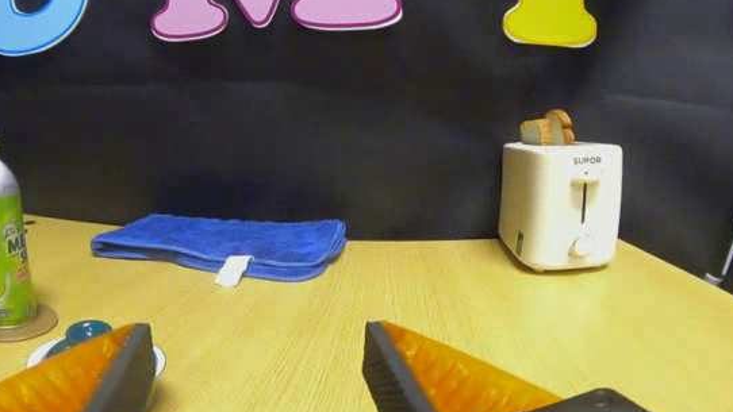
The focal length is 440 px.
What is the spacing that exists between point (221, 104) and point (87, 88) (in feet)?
0.848

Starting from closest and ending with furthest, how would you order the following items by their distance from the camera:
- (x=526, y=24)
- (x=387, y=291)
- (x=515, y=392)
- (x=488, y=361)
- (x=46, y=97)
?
(x=515, y=392)
(x=488, y=361)
(x=387, y=291)
(x=526, y=24)
(x=46, y=97)

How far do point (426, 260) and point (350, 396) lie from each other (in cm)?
33.3

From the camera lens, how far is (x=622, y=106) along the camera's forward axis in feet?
1.868

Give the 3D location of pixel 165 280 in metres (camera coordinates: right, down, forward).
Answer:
(-0.242, 0.113, 0.492)

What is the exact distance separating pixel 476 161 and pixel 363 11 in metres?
0.297

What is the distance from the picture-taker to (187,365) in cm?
30.4

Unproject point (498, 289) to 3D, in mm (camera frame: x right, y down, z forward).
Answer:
(150, 107, 463)

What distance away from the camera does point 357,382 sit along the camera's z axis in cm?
30.0

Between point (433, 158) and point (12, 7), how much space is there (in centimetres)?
83.5

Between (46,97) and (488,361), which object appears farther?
(46,97)

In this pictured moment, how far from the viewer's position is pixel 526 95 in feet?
1.929

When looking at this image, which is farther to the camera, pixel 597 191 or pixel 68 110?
pixel 68 110

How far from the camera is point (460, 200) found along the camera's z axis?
663 millimetres

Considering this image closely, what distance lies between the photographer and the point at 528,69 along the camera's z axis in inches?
22.49

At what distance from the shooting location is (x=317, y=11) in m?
0.556

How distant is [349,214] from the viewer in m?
0.678

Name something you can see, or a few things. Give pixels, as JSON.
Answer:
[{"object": "teacup", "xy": [85, 339]}]
